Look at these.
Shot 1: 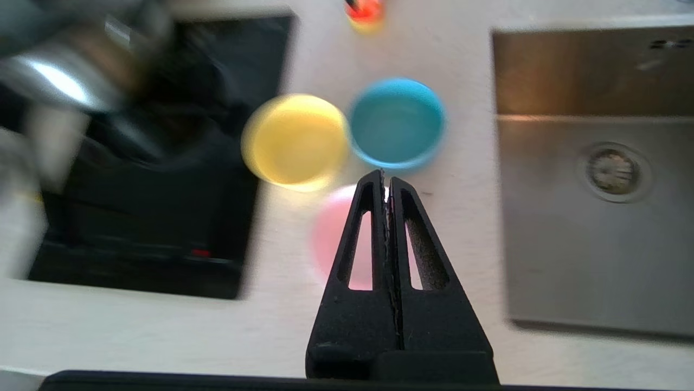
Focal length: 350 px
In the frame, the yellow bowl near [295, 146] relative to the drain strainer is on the left.
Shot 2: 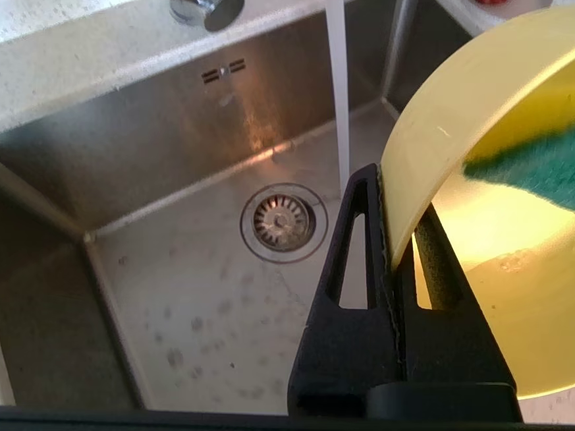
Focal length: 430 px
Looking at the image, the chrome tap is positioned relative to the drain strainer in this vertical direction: up.
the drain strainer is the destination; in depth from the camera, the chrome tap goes farther
